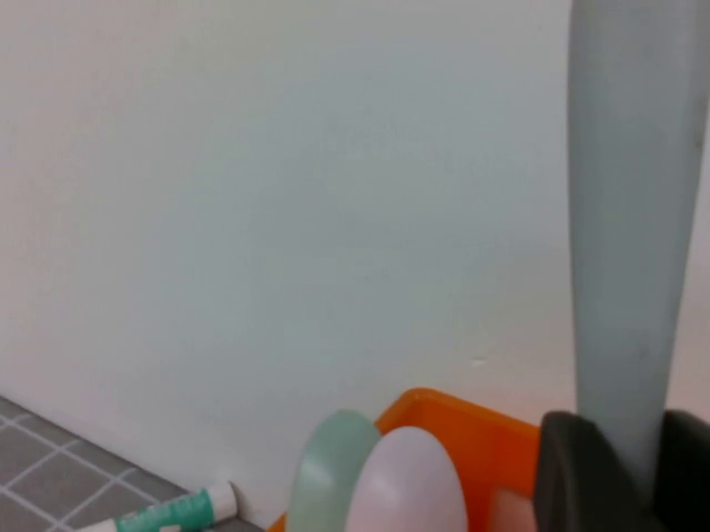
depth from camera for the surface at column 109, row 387 about 15.8 inches
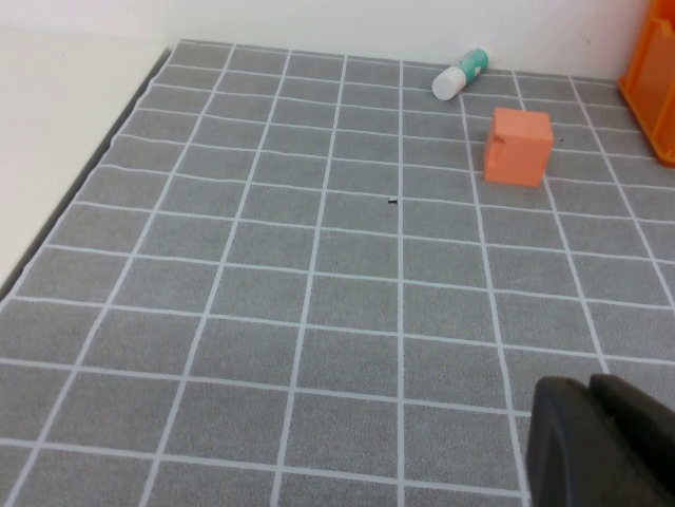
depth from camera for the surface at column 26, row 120 about 17.7 inches
